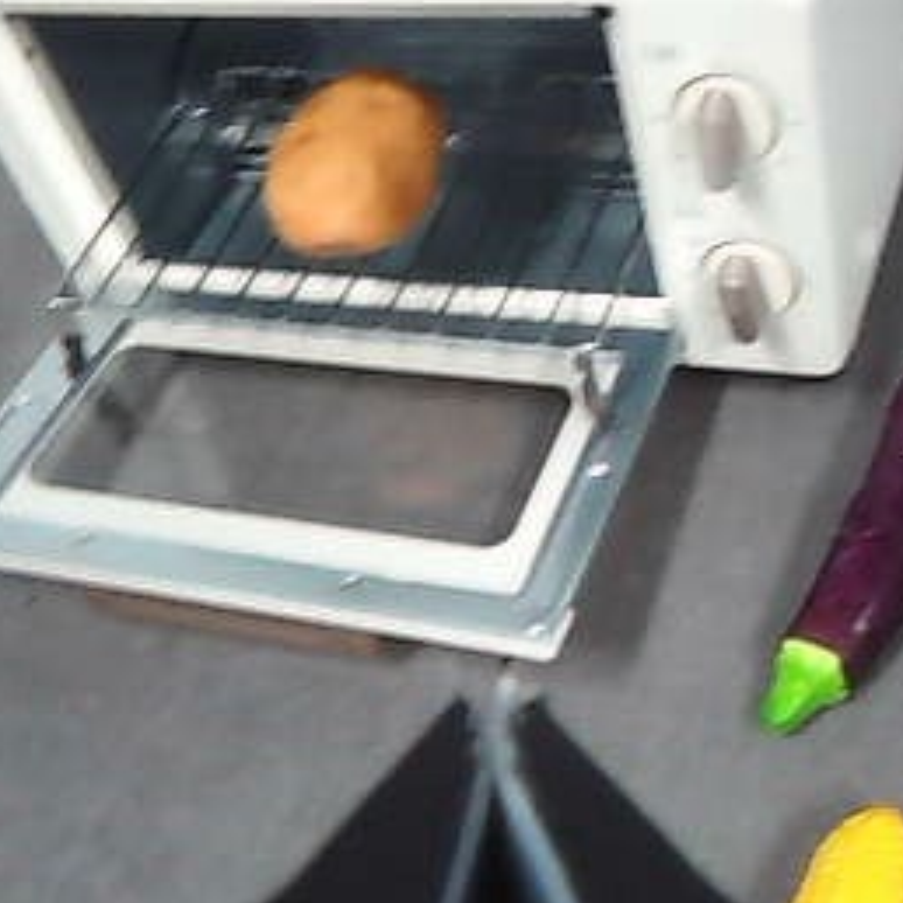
Looking at the picture, what's the actual width of the orange-brown potato at [351, 180]? Report lengths in cm. Just the number.
6.7
what is distance of the orange-brown potato at [351, 180] to the camera
Report lengths in cm. Just the number.
61.4
